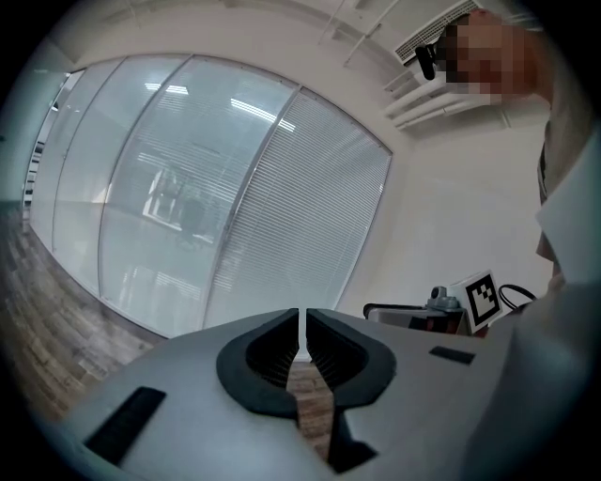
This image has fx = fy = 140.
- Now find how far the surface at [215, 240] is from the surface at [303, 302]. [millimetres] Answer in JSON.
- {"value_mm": 844}
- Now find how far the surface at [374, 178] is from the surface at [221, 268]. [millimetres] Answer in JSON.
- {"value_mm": 1485}
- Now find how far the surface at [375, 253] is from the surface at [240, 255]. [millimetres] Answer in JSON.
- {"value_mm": 1177}
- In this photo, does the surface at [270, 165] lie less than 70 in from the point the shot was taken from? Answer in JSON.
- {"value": true}
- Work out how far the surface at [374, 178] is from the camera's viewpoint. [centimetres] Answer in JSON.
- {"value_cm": 117.5}
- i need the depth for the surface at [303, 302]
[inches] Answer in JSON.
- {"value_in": 45.5}
